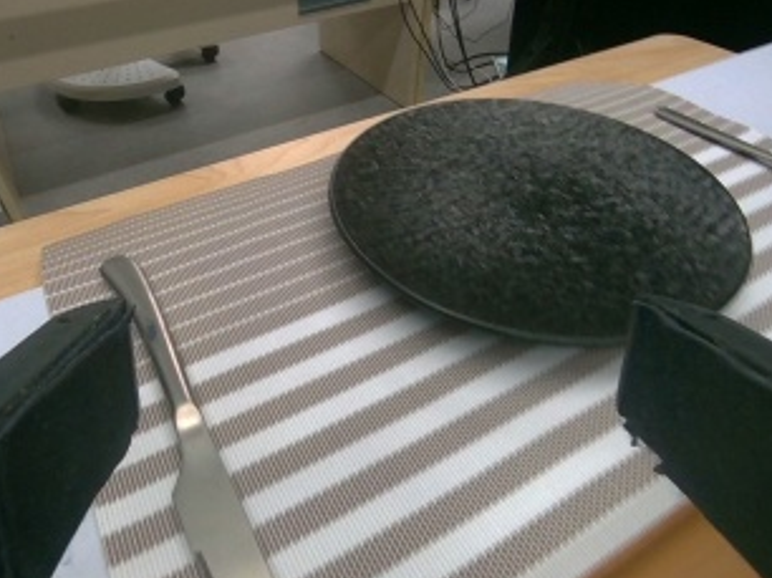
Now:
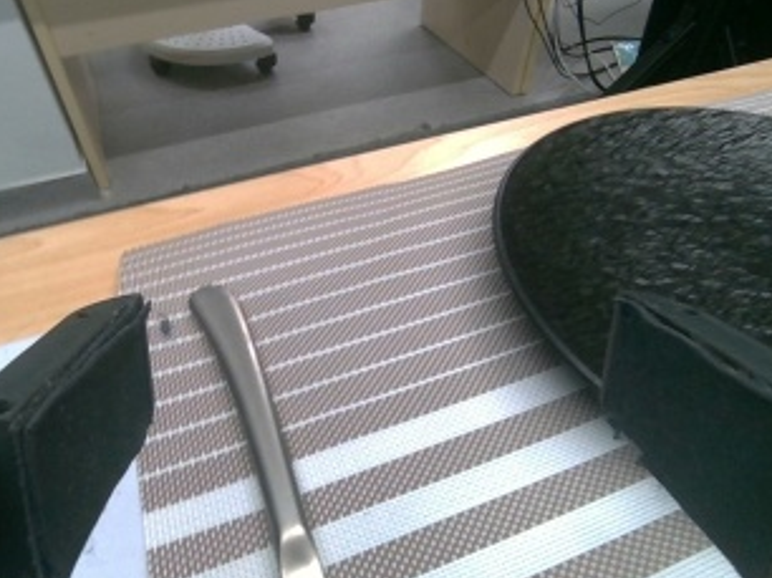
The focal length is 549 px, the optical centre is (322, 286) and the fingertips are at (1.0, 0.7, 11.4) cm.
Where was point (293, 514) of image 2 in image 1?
[185, 398]
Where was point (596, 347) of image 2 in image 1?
[403, 266]
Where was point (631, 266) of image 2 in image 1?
[434, 213]
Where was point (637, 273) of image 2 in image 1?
[438, 218]
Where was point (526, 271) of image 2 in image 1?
[352, 219]
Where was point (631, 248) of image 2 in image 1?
[435, 201]
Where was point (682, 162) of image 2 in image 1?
[477, 139]
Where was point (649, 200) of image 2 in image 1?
[451, 167]
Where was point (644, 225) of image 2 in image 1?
[446, 185]
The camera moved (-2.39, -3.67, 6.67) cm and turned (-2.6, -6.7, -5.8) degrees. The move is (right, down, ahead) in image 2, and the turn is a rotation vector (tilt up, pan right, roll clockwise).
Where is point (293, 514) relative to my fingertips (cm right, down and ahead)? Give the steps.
Match in image 1: (185, 398)
Lens distortion: small
Without the rotation = (185, 398) rotated by (2.6, 6.7, 5.8) degrees = (243, 359)
Disparity in y = 359 - 514 = -155 px
Pixels from centre = 359 - 286 = 73 px
Depth = (focal length · move down - pixels from centre · move ahead) / disparity = (549 · (-3.67) - 73 · 6.67) / (-155) = (-2014.83 - 486.91) / (-155) = -2501.74 / (-155) = 16.1 cm
Right of the camera = (x - centre x) · depth / focal length = (293 - 322) · 16.1 / 549 = -0.9 cm
Down from the camera = (y - centre y) · depth / focal length = (514 - 286) · 16.1 / 549 = 6.7 cm
Offset = (right, down, depth) - fingertips = (-0.9, 6.7, 16.1) - (1.0, 0.7, 11.4) = (-1.9, 6.0, 4.7) cm
Is that point where the fingertips would close? no
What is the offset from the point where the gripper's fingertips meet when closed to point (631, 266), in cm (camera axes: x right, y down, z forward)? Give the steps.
Match in image 1: (434, 213)
Lens distortion: small
Without the rotation = (434, 213) rotated by (2.6, 6.7, 5.8) degrees = (512, 200)
Disparity in x = 512 - 631 = -119 px
Pixels from centre = 512 - 322 = 190 px
Depth = (focal length · move right - pixels from centre · move ahead) / disparity = (549 · (-2.39) - 190 · 6.67) / (-119) = (-1312.11 - 1267.3) / (-119) = -2579.41 / (-119) = 21.7 cm
Right of the camera = (x - centre x) · depth / focal length = (631 - 322) · 21.7 / 549 = 12.2 cm
Down from the camera = (y - centre y) · depth / focal length = (266 - 286) · 21.7 / 549 = -0.8 cm
Offset = (right, down, depth) - fingertips = (12.2, -0.8, 21.7) - (1.0, 0.7, 11.4) = (11.2, -1.5, 10.3) cm
Is that point where the fingertips would close? no
